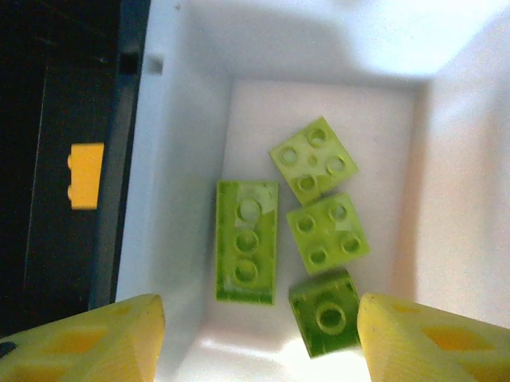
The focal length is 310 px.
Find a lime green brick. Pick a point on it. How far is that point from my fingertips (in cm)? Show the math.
Where the fingertips would meet: at (260, 309), depth ≈ 9.3 cm
Lime green brick: at (247, 204), depth ≈ 16.3 cm
Forward = object depth − fingertip depth = 16.3 − 9.3 = 7.0 cm
Right of the fingertips ≈ -0.6 cm
Down from the fingertips ≈ -2.9 cm
Distance = √(forward² + right² + down²) = √(7.0² + (-0.6)² + (-2.9)²) = 7.6 cm
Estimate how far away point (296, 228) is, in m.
0.149
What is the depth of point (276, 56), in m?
0.140
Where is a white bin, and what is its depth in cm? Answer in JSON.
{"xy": [406, 77], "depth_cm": 14.6}
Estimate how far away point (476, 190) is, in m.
0.097
